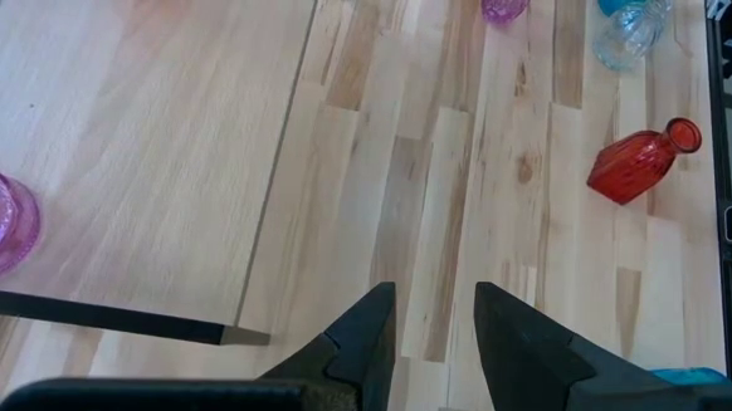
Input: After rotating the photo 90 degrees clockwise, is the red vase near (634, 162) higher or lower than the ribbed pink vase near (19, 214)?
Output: lower
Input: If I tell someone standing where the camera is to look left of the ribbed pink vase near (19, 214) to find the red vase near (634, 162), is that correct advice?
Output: no
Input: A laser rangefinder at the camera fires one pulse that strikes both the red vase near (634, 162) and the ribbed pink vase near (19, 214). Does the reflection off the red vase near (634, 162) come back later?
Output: yes
